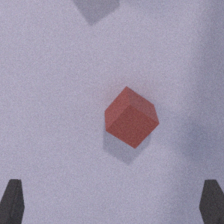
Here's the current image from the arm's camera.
> please estimate depth for the spot at pixel (182, 123)
Use mm.
Maybe 324 millimetres.
> please estimate depth for the block seen at (130, 117)
Use mm.
Maybe 283 millimetres.
> please estimate depth for the spot at pixel (8, 83)
Use mm.
Maybe 296 millimetres.
> please estimate depth for the spot at pixel (43, 198)
Use mm.
Maybe 362 millimetres.
> please estimate depth for the spot at pixel (31, 211)
Use mm.
Maybe 370 millimetres.
